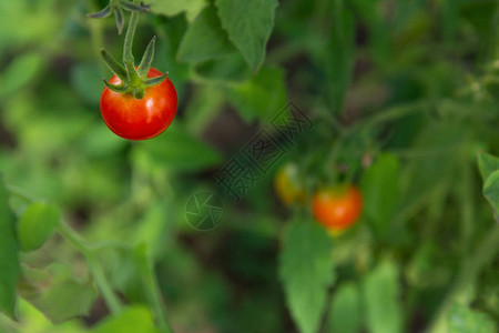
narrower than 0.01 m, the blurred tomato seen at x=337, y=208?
No.
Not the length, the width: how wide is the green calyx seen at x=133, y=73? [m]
0.023 m.
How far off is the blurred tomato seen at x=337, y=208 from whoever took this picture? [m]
0.439 m.
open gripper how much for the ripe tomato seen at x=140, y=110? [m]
0.027 m.
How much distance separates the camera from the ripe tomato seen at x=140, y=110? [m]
0.307 m.
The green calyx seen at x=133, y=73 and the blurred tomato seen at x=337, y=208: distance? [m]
0.168 m.
